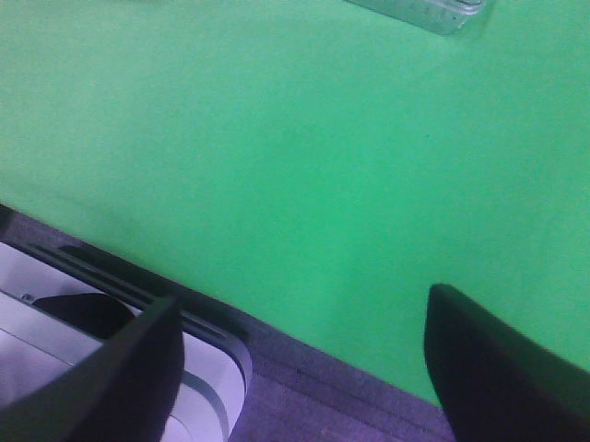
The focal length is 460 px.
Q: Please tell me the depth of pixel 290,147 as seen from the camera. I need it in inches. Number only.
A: 12.6
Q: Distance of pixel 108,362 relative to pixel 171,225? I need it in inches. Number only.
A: 9.4
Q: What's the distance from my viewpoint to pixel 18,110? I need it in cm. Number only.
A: 32.8
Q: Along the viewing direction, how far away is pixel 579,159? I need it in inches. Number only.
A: 12.4
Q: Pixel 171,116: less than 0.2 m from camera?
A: no
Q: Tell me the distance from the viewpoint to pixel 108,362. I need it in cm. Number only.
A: 8.5
